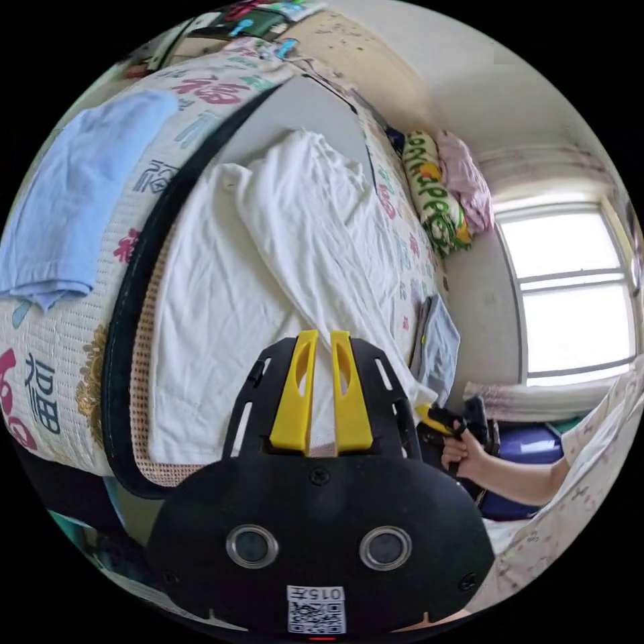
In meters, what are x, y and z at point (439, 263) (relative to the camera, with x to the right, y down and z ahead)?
(1.311, -0.748, 1.863)

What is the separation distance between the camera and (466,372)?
1584 millimetres

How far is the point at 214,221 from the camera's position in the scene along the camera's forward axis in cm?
32.6

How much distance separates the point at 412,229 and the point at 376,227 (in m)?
0.773

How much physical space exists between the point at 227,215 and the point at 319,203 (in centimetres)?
31.5

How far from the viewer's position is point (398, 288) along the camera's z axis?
0.899m

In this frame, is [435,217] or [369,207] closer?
[369,207]

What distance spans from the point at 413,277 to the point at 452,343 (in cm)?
51.8

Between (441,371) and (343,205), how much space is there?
0.988m

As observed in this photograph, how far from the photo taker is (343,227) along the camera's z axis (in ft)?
1.896

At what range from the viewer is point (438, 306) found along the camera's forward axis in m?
1.052

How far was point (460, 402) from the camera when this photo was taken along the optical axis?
60.22 inches

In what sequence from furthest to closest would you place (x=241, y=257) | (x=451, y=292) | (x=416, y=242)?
(x=451, y=292) > (x=416, y=242) > (x=241, y=257)

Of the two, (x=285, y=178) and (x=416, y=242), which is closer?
(x=285, y=178)

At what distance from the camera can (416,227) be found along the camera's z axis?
4.569 ft

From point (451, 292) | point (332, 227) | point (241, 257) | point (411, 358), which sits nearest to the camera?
point (241, 257)

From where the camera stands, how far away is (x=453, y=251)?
1973 mm

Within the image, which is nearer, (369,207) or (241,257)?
(241,257)

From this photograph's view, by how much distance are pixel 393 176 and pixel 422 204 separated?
0.419 m

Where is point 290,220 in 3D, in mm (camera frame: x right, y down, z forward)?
(-91, -289, 449)

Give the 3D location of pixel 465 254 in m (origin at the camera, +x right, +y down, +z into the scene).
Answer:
(1.730, -0.919, 1.839)

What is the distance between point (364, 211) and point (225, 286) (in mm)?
678

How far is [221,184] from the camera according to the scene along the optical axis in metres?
0.320
